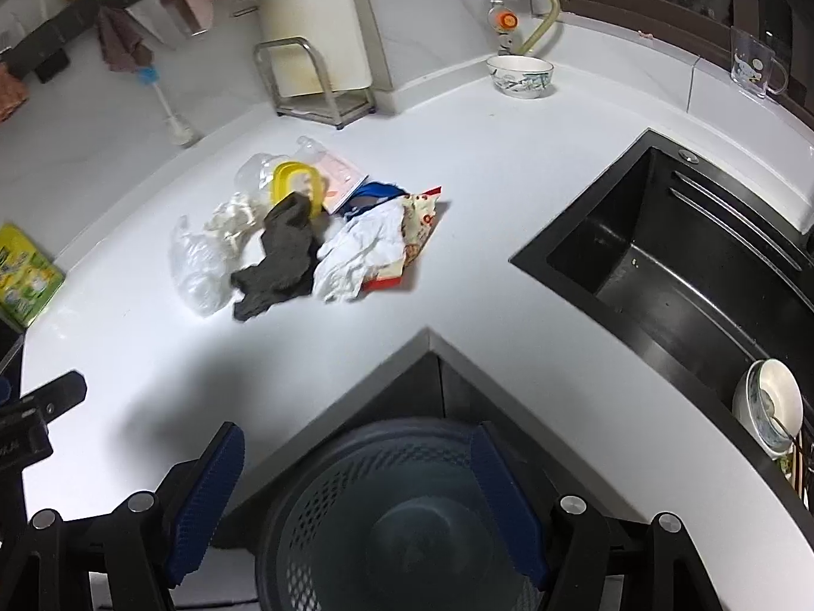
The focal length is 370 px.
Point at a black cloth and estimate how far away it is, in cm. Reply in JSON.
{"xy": [284, 276], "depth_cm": 30.3}
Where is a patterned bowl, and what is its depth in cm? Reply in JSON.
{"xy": [519, 76], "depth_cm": 41.4}
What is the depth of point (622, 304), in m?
0.447
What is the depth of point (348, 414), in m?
0.281
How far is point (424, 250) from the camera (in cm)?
31.8
